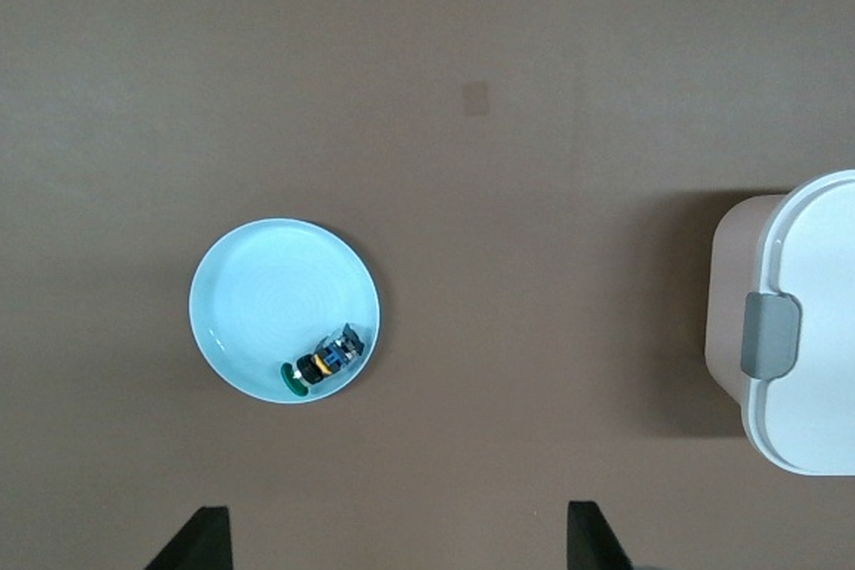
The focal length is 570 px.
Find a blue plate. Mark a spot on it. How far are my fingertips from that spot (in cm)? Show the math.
Where the fingertips would meet: at (402, 515), depth ≈ 16.4 cm
Blue plate: at (278, 284), depth ≈ 56.0 cm
Forward = object depth - fingertip depth = 56.0 - 16.4 = 39.6 cm
Right of the fingertips ≈ -14.7 cm
Down from the fingertips ≈ -7.6 cm
Straight-line distance = √(forward² + right² + down²) = √(39.6² + (-14.7)² + (-7.6)²) = 42.9 cm
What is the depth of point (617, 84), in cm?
52.1
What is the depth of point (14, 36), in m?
0.514
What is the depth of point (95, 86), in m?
0.523
